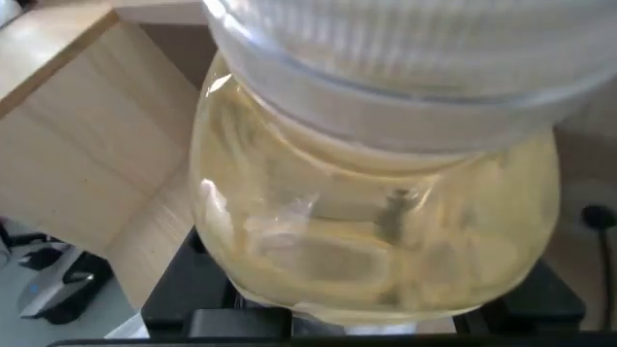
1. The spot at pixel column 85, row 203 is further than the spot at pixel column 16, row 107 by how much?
0.096m
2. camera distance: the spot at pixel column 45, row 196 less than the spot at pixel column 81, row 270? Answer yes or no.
Yes
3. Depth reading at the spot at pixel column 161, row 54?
0.516m
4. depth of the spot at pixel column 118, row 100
0.506m
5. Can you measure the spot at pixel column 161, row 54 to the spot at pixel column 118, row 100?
0.102m
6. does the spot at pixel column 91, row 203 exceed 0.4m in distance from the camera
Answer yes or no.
Yes
